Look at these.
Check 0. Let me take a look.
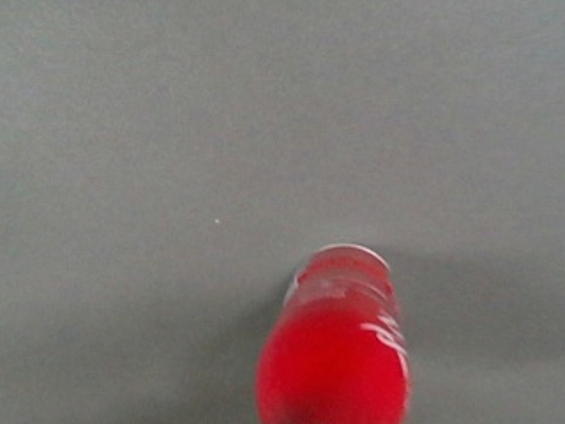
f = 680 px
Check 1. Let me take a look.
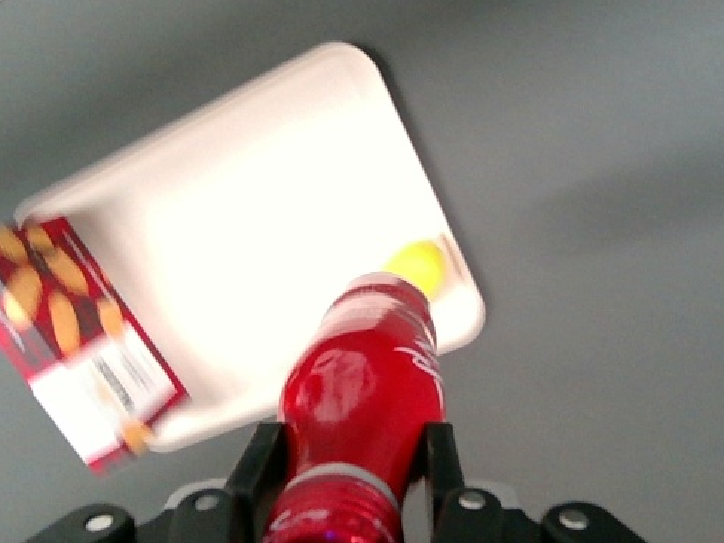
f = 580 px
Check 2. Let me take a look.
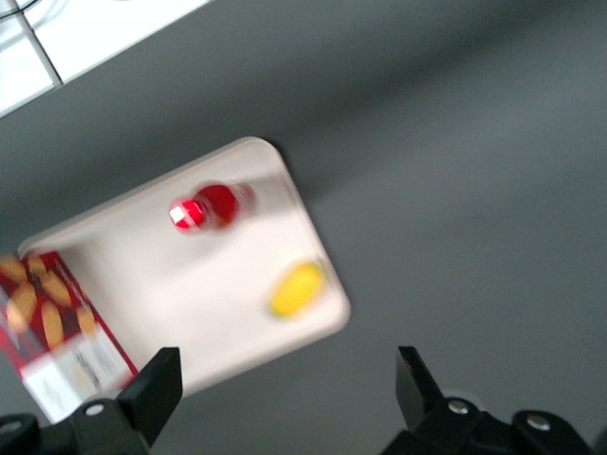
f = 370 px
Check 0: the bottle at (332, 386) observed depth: 18.8 cm
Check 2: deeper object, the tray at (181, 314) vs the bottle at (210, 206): the tray
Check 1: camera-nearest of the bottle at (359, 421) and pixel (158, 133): the bottle at (359, 421)
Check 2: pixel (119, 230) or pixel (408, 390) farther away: pixel (119, 230)
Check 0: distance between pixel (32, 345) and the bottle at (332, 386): 20.3 cm
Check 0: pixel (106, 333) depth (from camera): 33.2 cm
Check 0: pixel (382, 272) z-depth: 29.8 cm
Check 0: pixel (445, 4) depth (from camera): 29.6 cm
